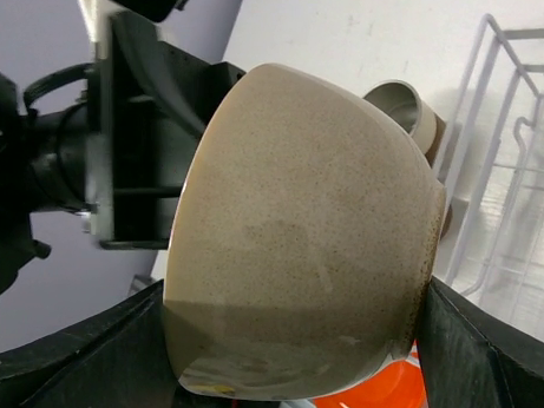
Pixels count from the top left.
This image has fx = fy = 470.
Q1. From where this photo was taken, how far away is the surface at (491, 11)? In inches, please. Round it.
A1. around 19 inches

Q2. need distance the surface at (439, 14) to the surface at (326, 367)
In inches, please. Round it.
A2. around 20 inches

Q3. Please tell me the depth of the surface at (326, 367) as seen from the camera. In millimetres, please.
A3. around 126 millimetres

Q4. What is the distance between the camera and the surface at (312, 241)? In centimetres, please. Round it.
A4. around 12 centimetres

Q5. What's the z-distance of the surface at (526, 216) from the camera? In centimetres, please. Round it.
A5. around 40 centimetres

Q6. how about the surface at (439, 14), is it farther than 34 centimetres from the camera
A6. yes

